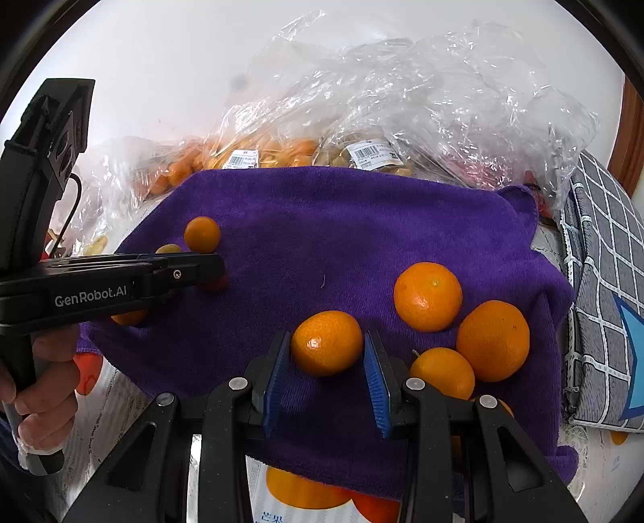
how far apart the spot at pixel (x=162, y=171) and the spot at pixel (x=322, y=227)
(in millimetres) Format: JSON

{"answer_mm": 272}

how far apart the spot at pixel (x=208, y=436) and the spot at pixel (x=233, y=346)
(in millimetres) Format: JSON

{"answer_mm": 91}

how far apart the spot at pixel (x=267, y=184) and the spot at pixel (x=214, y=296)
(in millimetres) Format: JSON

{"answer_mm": 121}

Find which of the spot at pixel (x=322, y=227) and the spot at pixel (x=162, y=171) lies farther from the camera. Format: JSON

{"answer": "spot at pixel (x=162, y=171)"}

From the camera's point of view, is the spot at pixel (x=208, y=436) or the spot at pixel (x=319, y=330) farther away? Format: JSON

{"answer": "spot at pixel (x=319, y=330)"}

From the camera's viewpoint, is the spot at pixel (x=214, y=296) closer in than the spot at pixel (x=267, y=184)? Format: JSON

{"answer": true}

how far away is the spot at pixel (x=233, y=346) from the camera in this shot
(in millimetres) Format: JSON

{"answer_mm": 140}

